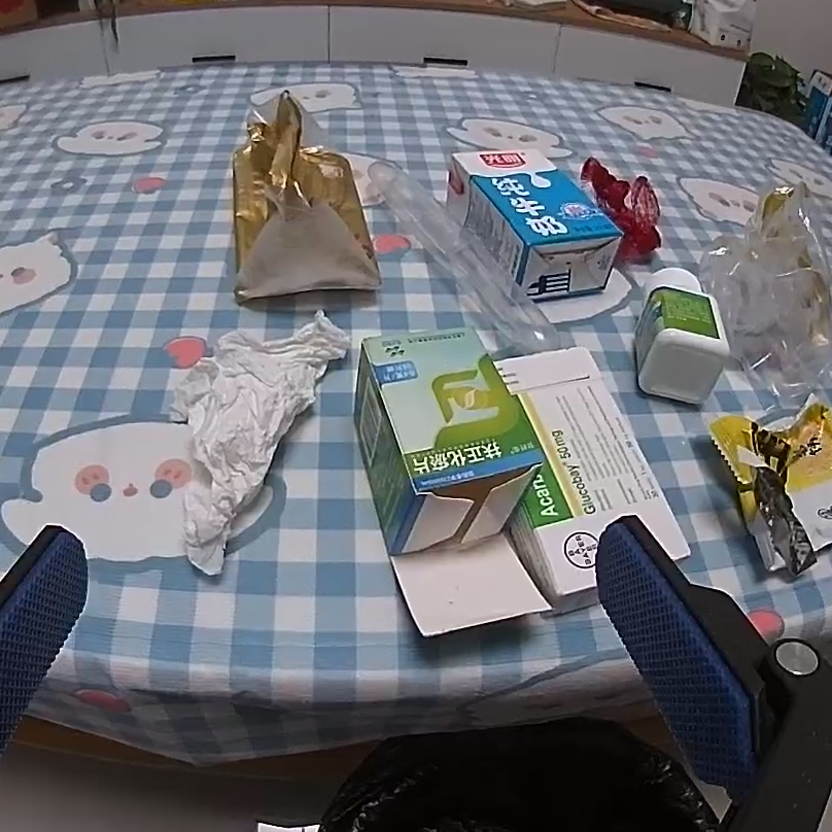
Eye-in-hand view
<question>Drawing a vertical line through the pill bottle at [680, 345], how many of the tissue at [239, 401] and the pill bottle at [680, 345] lie strictly to its right in the picture: none or one?
A. none
B. one</question>
<answer>A</answer>
<question>Reading this image like a line of English text, which would you reach first, the pill bottle at [680, 345] or the tissue?
A. the pill bottle
B. the tissue</question>
<answer>B</answer>
